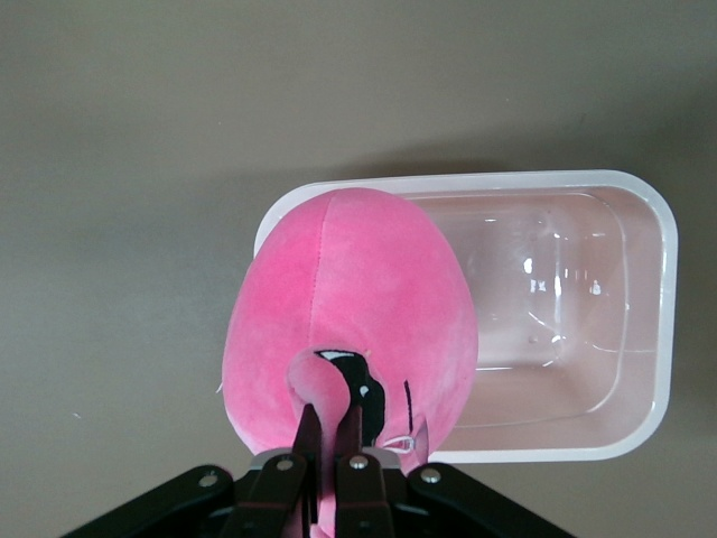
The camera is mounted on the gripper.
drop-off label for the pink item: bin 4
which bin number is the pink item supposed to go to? bin 4
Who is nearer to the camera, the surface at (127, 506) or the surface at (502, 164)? the surface at (127, 506)
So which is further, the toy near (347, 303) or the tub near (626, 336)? the tub
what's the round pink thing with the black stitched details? a plush toy
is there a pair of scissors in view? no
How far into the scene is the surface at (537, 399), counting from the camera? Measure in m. ~0.441 m
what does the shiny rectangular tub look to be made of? plastic
